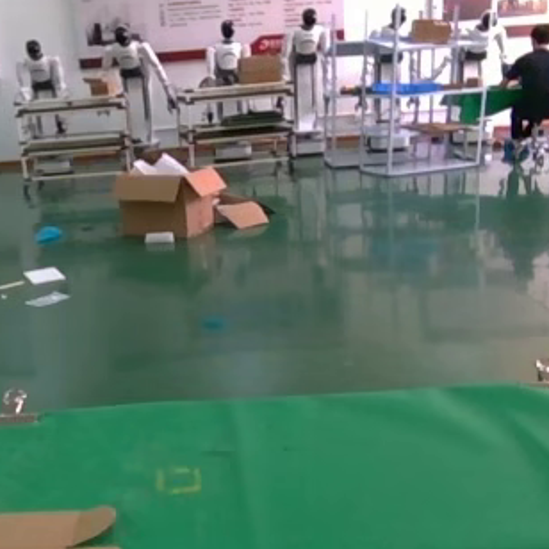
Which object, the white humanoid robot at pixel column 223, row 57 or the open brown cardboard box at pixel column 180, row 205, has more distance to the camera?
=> The white humanoid robot is the more distant one.
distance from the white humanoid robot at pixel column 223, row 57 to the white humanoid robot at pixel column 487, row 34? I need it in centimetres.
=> 230.7 cm or so.
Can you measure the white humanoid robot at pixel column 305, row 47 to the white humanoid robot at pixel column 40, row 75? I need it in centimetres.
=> Best guess: 248.4 cm.
